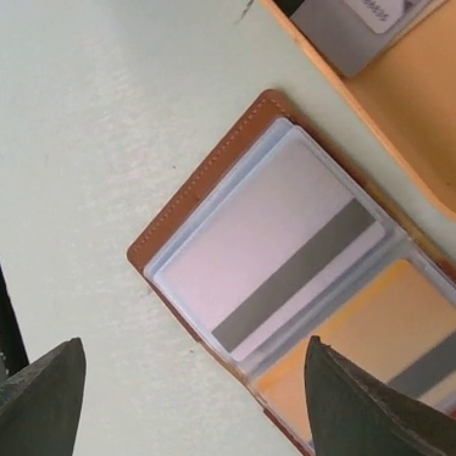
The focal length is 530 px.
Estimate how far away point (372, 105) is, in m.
0.207
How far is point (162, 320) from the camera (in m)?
0.262
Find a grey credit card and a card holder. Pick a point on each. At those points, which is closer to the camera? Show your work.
Grey credit card: pixel (354, 27), depth ≈ 19.9 cm
Card holder: pixel (282, 256), depth ≈ 22.3 cm
Depths: 19.9 < 22.3
Closer: grey credit card
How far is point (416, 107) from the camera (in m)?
0.202
